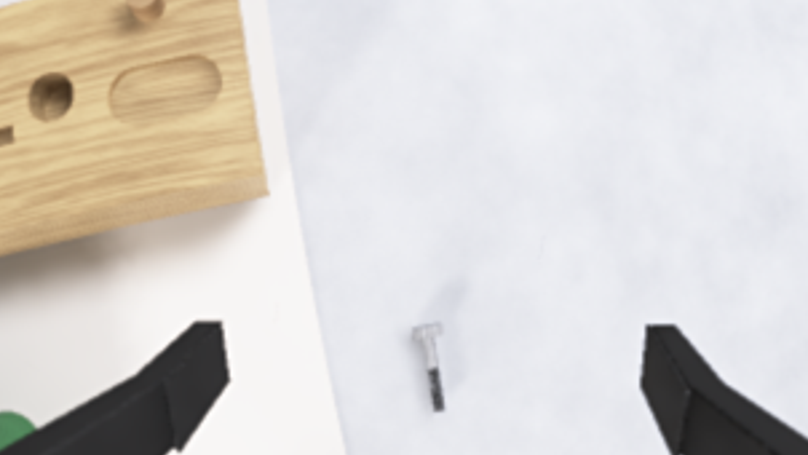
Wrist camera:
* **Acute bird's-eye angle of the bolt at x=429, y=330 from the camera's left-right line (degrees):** 81
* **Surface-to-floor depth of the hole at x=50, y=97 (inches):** 0.8
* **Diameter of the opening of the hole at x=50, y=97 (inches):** 0.7
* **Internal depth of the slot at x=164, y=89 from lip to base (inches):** 0.2
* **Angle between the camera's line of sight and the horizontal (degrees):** 81
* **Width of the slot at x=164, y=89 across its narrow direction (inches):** 0.9
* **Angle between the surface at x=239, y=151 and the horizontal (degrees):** 0
